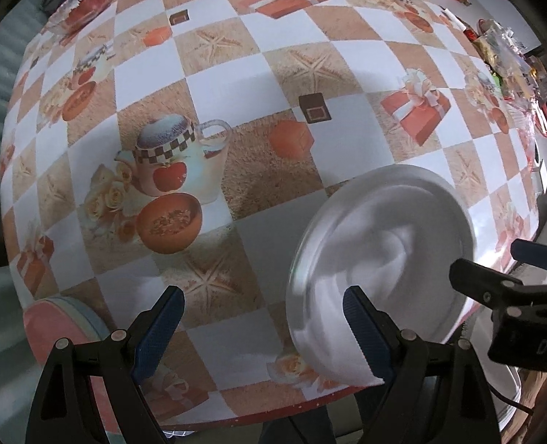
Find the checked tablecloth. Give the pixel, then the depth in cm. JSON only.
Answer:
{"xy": [232, 89], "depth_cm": 14.7}

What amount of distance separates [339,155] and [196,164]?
102 mm

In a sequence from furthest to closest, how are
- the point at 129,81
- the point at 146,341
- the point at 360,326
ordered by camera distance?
the point at 129,81, the point at 360,326, the point at 146,341

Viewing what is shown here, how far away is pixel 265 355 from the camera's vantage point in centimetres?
15.1

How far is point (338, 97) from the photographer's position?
0.152 meters

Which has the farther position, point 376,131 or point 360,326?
point 376,131

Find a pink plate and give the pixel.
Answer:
[57, 326]

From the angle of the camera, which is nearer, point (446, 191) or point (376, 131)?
point (446, 191)

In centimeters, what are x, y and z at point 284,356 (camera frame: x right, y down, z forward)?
(1.0, 10.5, 15.2)

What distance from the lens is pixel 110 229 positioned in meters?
0.143

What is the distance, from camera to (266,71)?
149 millimetres

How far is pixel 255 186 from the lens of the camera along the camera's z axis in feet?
0.489

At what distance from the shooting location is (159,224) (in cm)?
14.6

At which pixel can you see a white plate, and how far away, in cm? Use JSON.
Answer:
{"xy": [381, 256], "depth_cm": 14.8}

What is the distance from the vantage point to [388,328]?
0.234 ft

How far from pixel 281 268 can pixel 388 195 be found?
0.277 feet

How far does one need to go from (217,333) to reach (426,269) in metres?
0.166

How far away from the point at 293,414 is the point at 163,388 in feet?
0.412

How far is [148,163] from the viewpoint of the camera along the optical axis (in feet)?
0.472

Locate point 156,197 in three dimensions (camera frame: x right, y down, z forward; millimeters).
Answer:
(-84, -18, 145)
